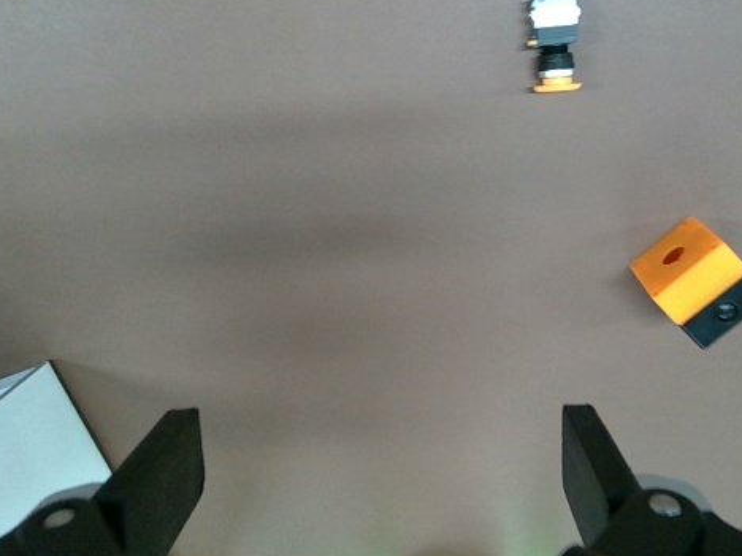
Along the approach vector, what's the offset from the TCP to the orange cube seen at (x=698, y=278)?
About 12in
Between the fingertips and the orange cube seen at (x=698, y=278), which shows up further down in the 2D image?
The fingertips
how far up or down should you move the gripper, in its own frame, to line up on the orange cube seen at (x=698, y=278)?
2in down
